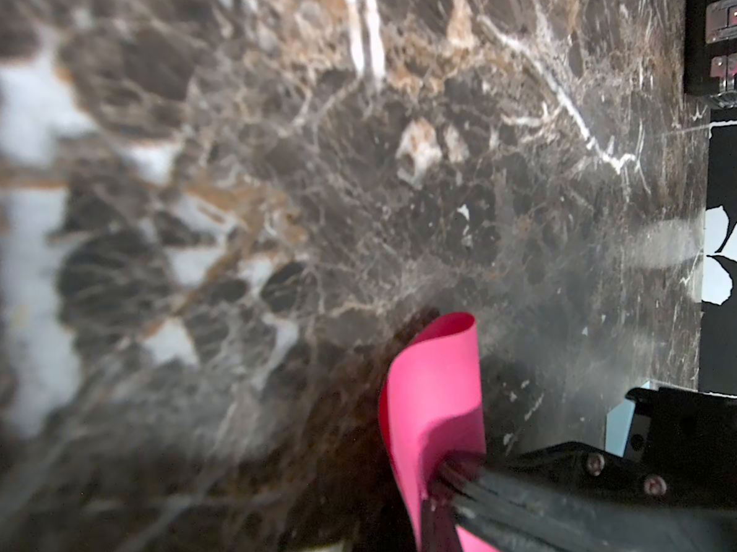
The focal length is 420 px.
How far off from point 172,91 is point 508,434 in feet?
0.414

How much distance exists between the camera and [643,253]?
0.261 m

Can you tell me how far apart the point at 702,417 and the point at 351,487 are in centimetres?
10.8

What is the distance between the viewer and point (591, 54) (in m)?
0.173

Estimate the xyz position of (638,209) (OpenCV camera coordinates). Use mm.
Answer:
(172, -40, 244)

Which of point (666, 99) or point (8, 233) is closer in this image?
point (8, 233)

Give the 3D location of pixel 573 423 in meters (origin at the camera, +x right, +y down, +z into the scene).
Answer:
(0.094, 0.063, 0.177)

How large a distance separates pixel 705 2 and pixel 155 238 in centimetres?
45.0

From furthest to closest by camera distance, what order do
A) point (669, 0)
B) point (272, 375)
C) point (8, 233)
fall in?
1. point (669, 0)
2. point (272, 375)
3. point (8, 233)

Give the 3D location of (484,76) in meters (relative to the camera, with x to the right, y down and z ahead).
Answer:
(0.033, -0.052, 0.113)

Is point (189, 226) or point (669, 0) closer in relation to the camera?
point (189, 226)

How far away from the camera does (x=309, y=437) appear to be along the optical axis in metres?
0.078

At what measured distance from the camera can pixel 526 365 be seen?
140mm

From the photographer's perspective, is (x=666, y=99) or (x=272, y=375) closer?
(x=272, y=375)

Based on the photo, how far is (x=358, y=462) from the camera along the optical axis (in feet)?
0.282

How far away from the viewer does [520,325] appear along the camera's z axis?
135 mm

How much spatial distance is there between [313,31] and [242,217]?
34mm

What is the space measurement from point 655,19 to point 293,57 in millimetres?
296

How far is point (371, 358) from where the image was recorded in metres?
0.087

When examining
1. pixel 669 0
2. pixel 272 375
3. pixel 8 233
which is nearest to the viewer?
pixel 8 233

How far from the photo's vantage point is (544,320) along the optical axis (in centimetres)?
14.9

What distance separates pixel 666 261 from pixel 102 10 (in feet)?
1.285

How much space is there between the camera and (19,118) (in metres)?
0.051
